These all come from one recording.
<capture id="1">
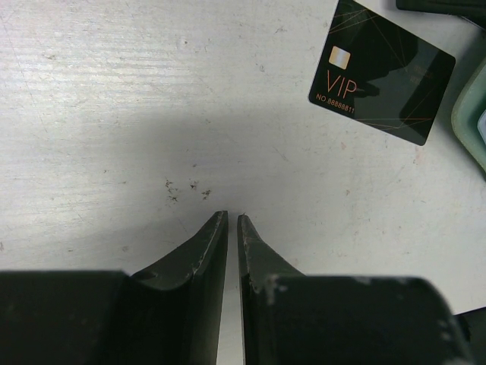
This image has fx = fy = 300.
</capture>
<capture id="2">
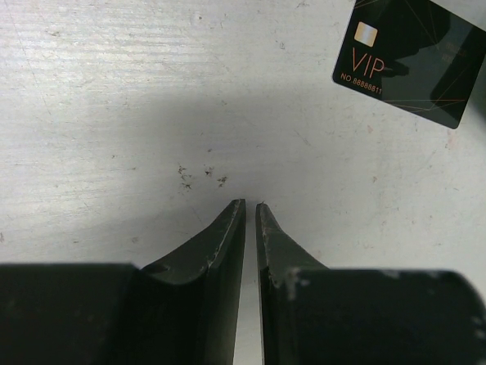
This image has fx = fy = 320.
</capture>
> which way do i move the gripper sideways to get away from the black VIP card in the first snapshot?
left
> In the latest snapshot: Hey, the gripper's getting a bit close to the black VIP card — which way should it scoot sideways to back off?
left
